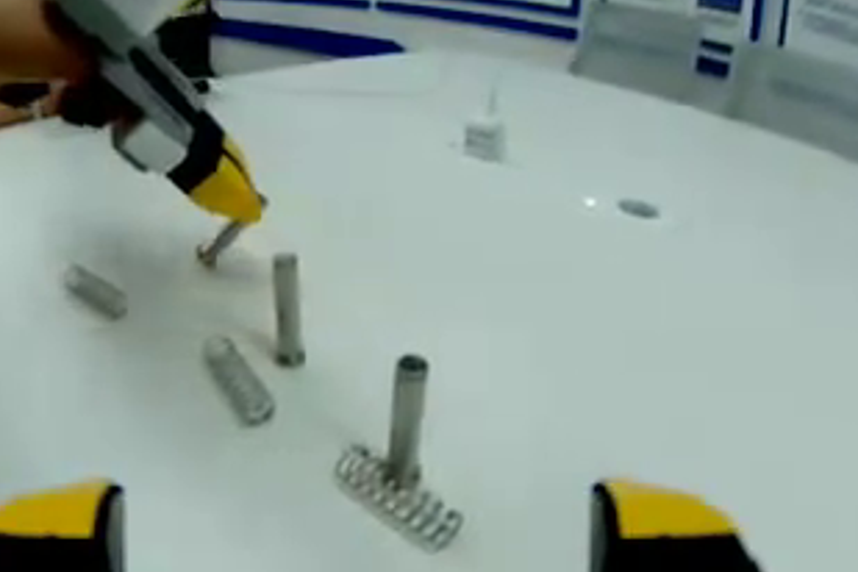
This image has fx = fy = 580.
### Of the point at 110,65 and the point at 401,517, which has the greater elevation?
the point at 110,65

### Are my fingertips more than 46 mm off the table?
yes

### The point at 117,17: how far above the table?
162 mm

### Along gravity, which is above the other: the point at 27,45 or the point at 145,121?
the point at 27,45

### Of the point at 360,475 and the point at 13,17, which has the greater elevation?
the point at 13,17

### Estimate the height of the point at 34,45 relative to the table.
153 mm

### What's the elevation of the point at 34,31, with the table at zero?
160 mm

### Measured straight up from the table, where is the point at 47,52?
149 mm

